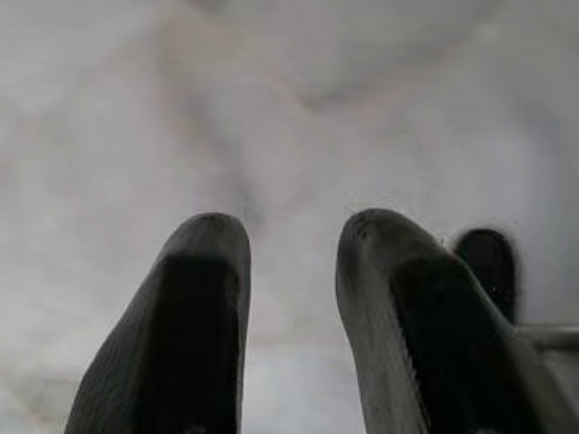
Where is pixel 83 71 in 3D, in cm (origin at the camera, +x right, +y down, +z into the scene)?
(-23.4, -16.5, 70.2)

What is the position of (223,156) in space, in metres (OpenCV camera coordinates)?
(-0.068, -0.062, 0.653)

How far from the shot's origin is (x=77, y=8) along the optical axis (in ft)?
2.320

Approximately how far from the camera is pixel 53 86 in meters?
0.704

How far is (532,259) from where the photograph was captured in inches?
24.40

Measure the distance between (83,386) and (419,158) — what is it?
22.81 inches

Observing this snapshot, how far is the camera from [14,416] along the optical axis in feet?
2.222

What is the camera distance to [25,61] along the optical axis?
709mm

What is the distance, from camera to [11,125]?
70.6 cm

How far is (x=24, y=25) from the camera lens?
71.1 cm

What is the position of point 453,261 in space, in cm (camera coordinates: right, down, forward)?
(2.0, 0.5, 7.9)

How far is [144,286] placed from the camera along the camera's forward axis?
0.271ft

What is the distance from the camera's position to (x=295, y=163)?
0.640m
